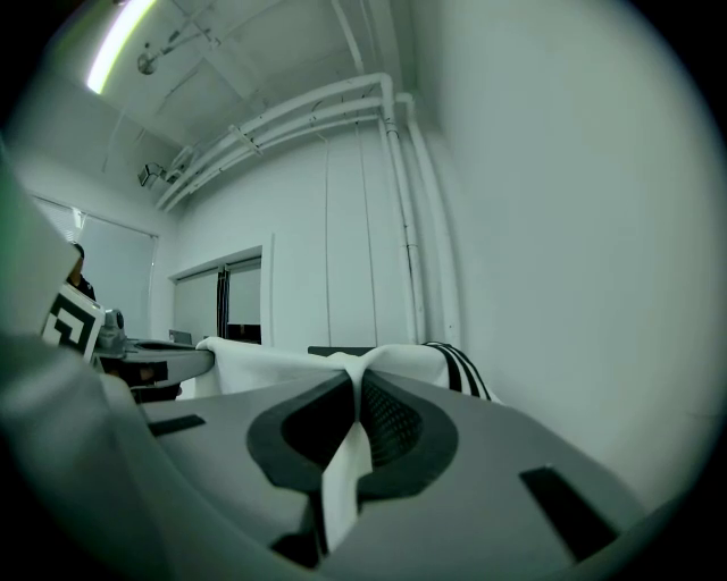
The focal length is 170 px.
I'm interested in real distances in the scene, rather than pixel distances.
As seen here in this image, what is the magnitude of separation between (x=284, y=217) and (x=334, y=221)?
45.9 cm

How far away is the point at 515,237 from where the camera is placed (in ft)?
1.955

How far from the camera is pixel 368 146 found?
1.179 meters

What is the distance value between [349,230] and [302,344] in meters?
0.838

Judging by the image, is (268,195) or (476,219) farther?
(268,195)

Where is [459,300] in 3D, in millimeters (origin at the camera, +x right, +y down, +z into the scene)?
(558, 83, 927)

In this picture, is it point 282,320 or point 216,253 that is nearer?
point 282,320

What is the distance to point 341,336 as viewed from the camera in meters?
1.057

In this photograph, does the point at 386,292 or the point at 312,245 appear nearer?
the point at 386,292

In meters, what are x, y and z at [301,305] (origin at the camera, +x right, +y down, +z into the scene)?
(-0.430, 0.136, 1.138)

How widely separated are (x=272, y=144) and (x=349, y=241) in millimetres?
1303

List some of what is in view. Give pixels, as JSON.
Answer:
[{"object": "strip light", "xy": [119, 34]}]

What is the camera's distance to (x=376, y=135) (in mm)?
1177

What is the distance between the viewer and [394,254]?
3.410 ft

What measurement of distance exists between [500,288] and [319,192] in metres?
1.375

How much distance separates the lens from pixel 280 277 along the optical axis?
3.945ft

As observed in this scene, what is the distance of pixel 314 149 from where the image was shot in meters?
1.303

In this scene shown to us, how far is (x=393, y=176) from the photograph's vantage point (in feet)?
3.399
